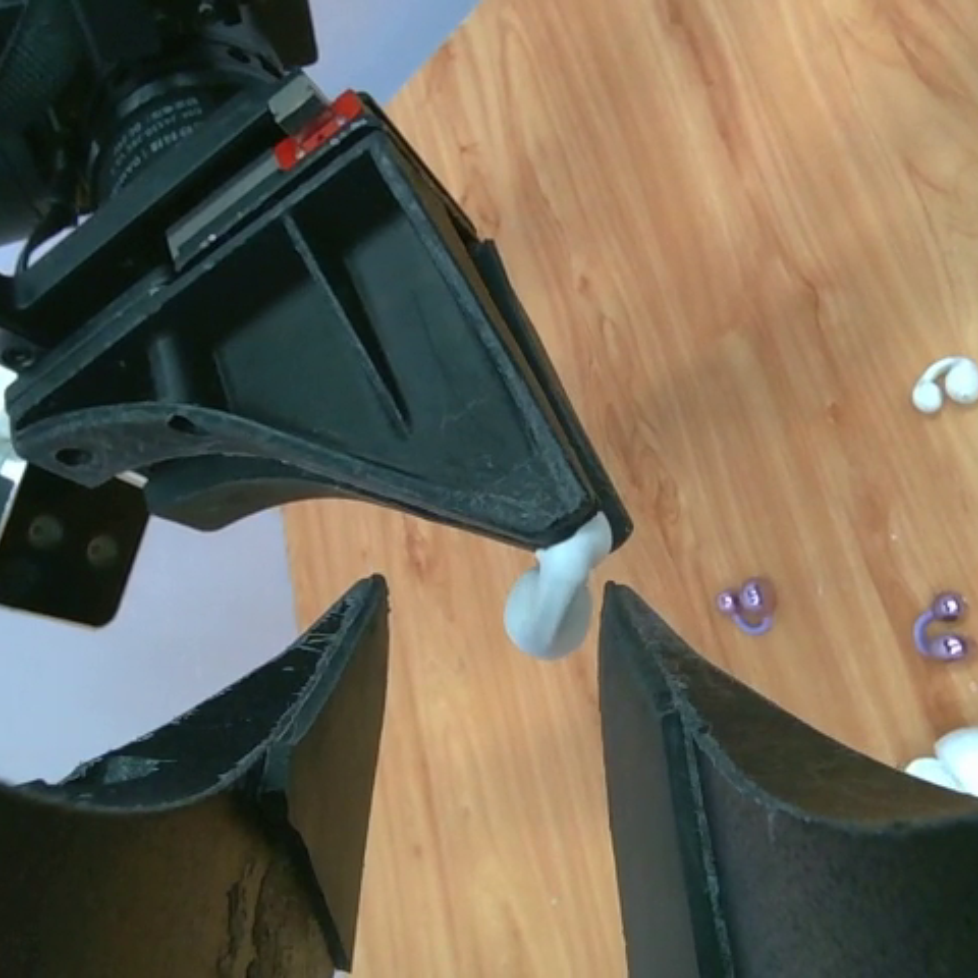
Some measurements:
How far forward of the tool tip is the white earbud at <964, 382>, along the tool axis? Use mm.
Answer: 185 mm
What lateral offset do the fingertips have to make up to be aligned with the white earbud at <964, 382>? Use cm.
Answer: right 19.2 cm
